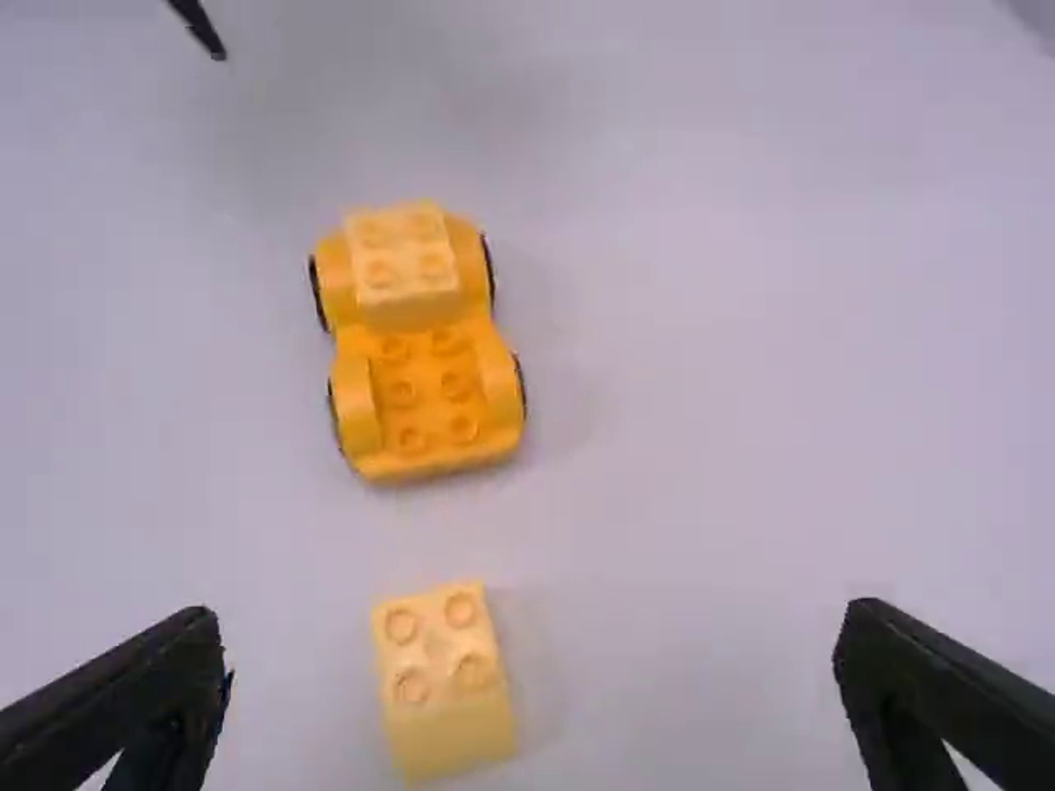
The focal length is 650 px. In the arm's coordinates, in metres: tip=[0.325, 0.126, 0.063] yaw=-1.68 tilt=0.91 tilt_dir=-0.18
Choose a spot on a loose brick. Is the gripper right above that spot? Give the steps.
Loose brick: pixel (440, 681)
Going straight down, the gripper lands at: (508, 676)
Offset right in the image ≈ -0.018 m
Offset up in the image ≈ -0.002 m
Image right, in the arm's axes = (cos(yaw), sin(yaw)) = (cos(-1.68), sin(-1.68)) = (-0.109, -0.994)
Image up, in the arm's axes = (-sin(yaw), cos(yaw)) = (0.994, -0.109)
Move = offset right × image right + offset up × image up = -0.018 × (-0.109, -0.994) + (-0.002) × (0.994, -0.109) = (0.000, 0.018) m
Target = tip + move = (0.325, 0.126) + (0.000, 0.018) = (0.325, 0.144) m
Length of the move = √(0.000² + 0.018²) = 0.018 m
Lined up (within 0.02 m)? 0.018 < 0.02, so yes
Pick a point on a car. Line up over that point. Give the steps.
Car: pixel (427, 397)
Going straight down, the gripper lands at: (508, 676)
Offset right in the image ≈ -0.026 m
Offset up in the image ≈ 0.079 m
Image right, in the arm's axes = (cos(yaw), sin(yaw)) = (cos(-1.68), sin(-1.68)) = (-0.109, -0.994)
Image up, in the arm's axes = (-sin(yaw), cos(yaw)) = (0.994, -0.109)
Move = offset right × image right + offset up × image up = -0.026 × (-0.109, -0.994) + 0.079 × (0.994, -0.109) = (0.081, 0.017) m
Target = tip + move = (0.325, 0.126) + (0.081, 0.017) = (0.406, 0.143) m
Length of the move = √(0.081² + 0.017²) = 0.083 m
Lined up before the move (within 0.02 m)? 0.083 ≥ 0.02, so no
